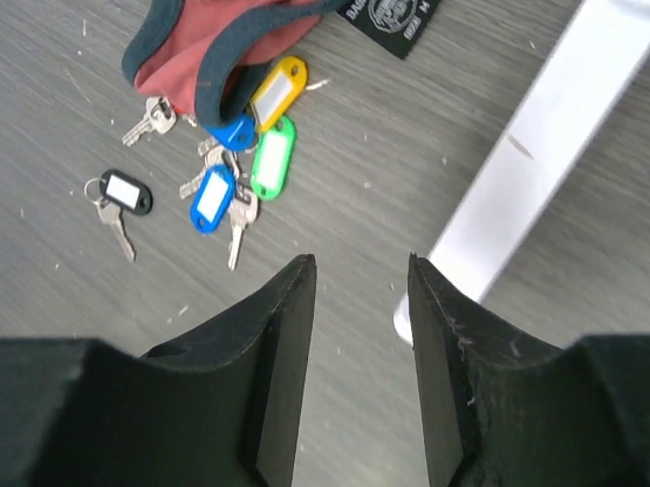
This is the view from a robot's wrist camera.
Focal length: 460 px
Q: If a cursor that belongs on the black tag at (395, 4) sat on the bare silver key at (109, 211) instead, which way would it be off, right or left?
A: left
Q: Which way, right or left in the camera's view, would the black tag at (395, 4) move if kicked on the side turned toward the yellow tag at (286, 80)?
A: right
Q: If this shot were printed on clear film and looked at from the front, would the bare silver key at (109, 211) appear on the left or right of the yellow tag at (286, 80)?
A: left
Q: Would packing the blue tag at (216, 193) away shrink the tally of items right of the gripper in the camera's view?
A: no
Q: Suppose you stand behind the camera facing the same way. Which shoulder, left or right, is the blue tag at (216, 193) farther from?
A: right
